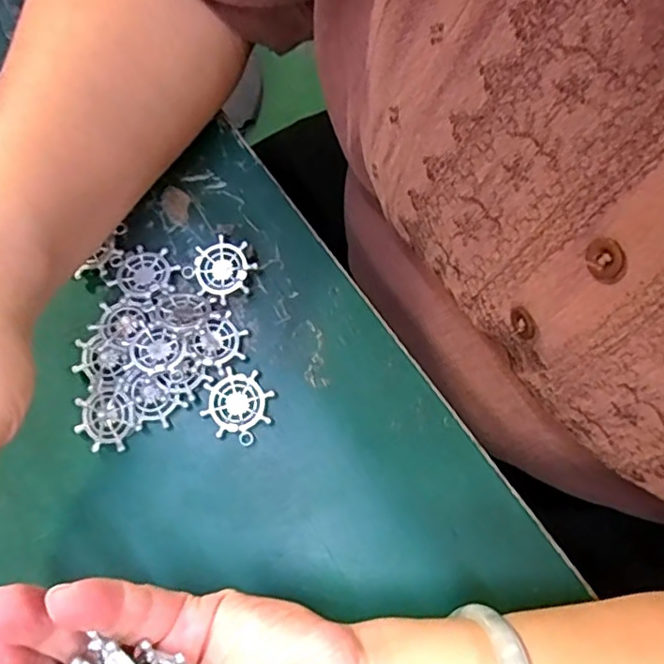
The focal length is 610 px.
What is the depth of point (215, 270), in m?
0.289
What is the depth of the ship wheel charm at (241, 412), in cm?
27.8
